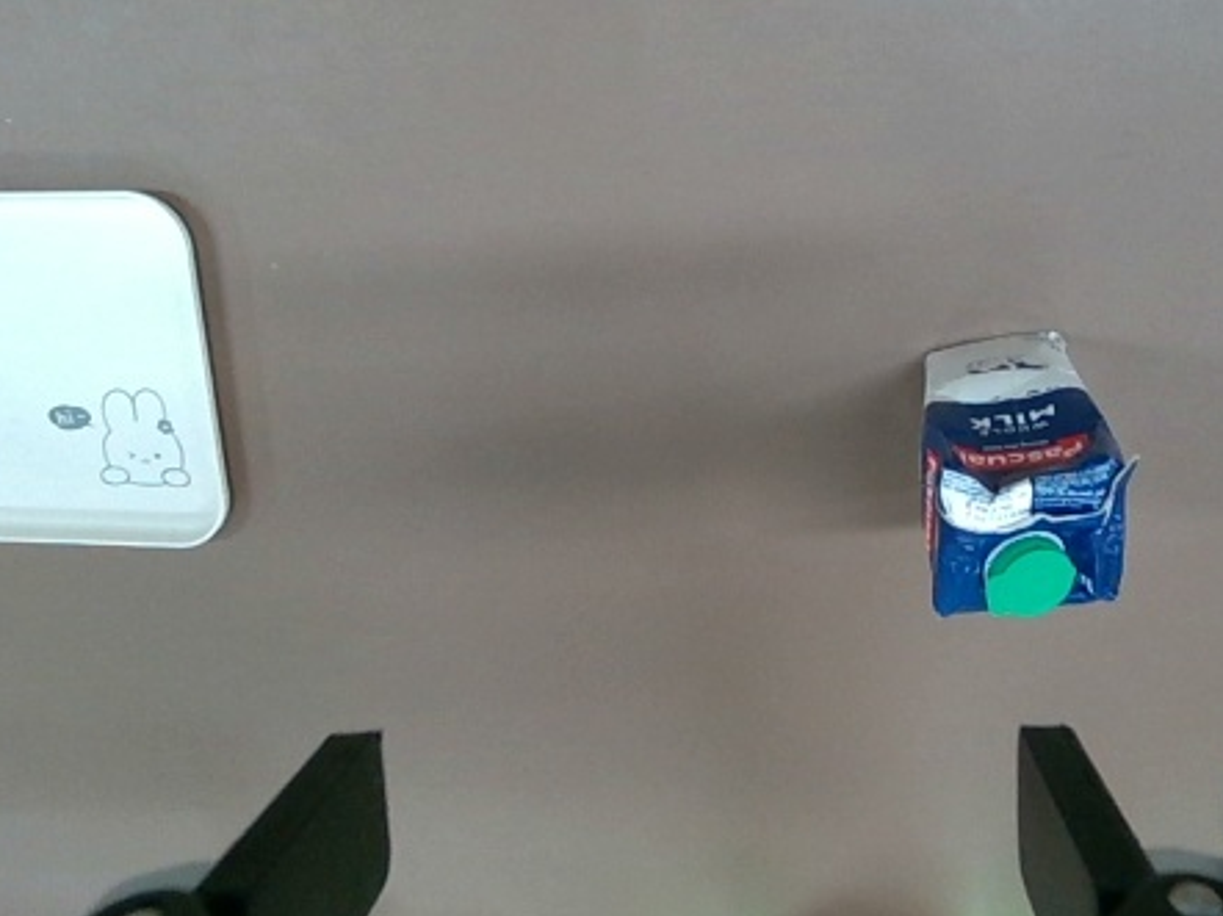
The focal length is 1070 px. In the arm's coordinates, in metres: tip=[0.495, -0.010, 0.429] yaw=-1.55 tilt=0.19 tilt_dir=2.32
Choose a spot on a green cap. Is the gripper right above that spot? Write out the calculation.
Green cap: at (1027, 579)
Where the gripper would land: (857, 273)
Gap right in the image ≈ 0.075 m
Gap up in the image ≈ -0.080 m
Image right, in the arm's axes = (cos(yaw), sin(yaw)) = (cos(-1.55), sin(-1.55)) = (0.021, -1.000)
Image up, in the arm's axes = (-sin(yaw), cos(yaw)) = (1.000, 0.021)
Move = gap right × image right + gap up × image up = 0.075 × (0.021, -1.000) + (-0.080) × (1.000, 0.021) = (-0.078, -0.077) m
New position = tip + move = (0.495, -0.010) + (-0.078, -0.077) = (0.417, -0.087) m
Distance to move = √((-0.078)² + (-0.077)²) = 0.110 m
Lined up (within 0.02 m)? 0.110 ≥ 0.02, so no
